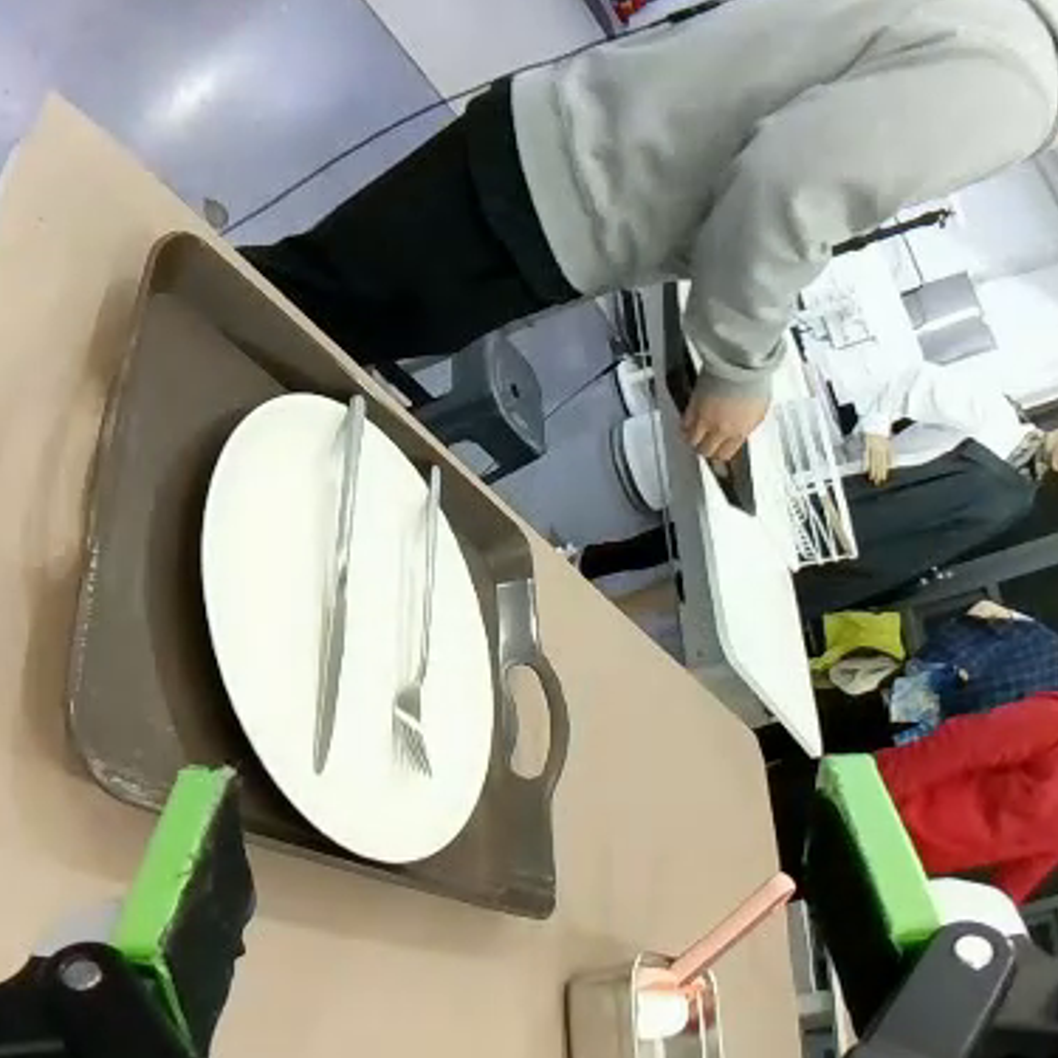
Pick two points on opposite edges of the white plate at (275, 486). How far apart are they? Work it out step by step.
True span ≈ 25.1 cm
Edge pixels: (271, 401), (422, 856)
Apparent span = √((422 − 271)² + (856 − 401)²) = 479 px
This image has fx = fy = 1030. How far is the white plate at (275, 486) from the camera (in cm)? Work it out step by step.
Depth = focal length × true span / apparent span = 1030 × 25.1 / 479 = 54.0 cm
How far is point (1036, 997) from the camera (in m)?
0.09
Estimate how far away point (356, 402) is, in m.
0.58
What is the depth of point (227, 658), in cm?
43.2
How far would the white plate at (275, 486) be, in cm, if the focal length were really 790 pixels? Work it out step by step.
Depth = focal length × true span / apparent span = 790 × 25.1 / 479 = 41.4 cm
